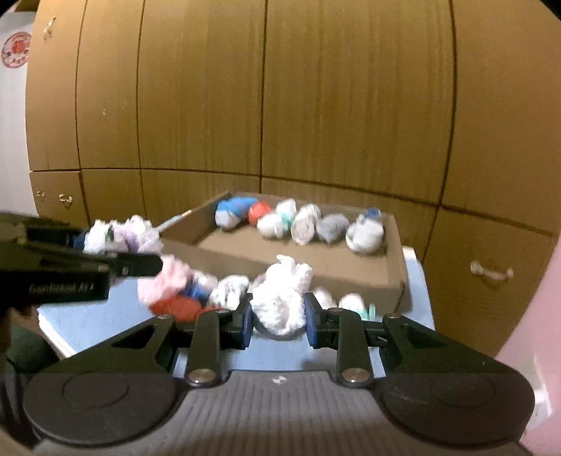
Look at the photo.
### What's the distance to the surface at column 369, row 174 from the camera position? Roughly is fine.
Roughly 40cm from the viewpoint.

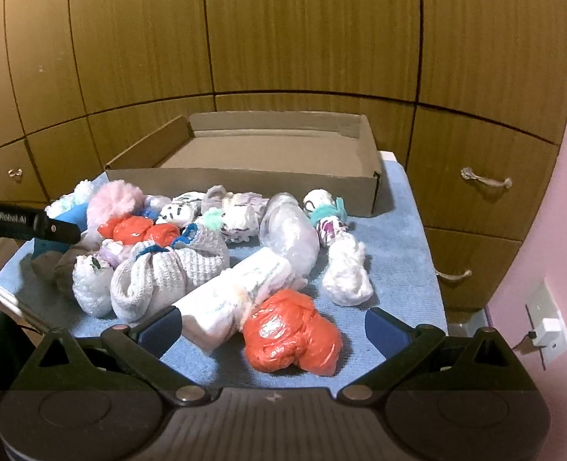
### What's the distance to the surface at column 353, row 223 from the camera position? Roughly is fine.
Roughly 25cm from the viewpoint.

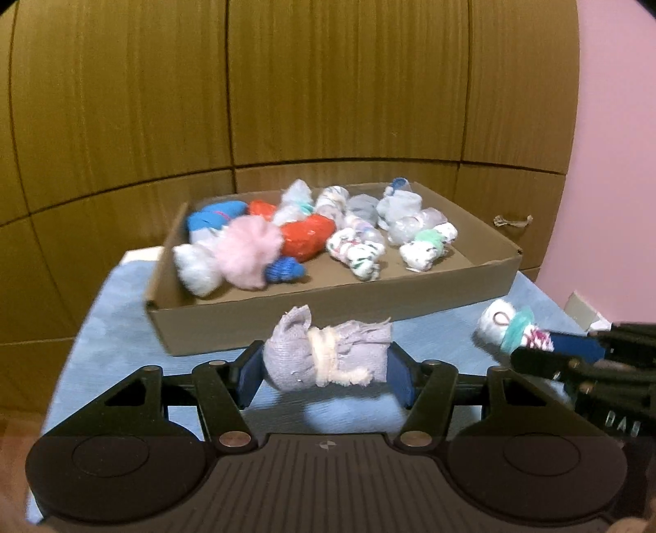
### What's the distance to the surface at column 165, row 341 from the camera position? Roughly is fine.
Roughly 18cm from the viewpoint.

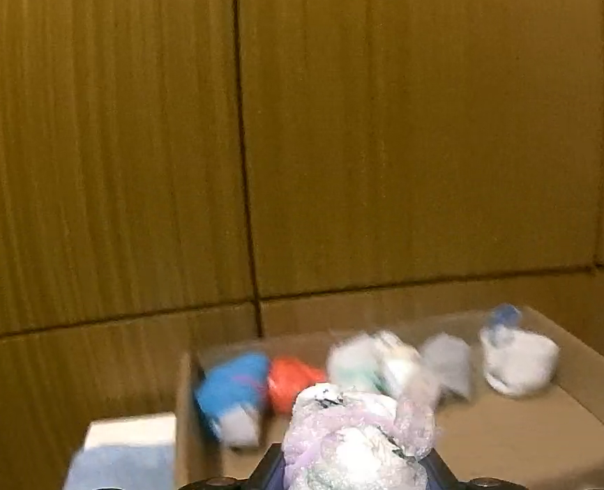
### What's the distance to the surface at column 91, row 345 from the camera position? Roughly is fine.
Roughly 42cm from the viewpoint.

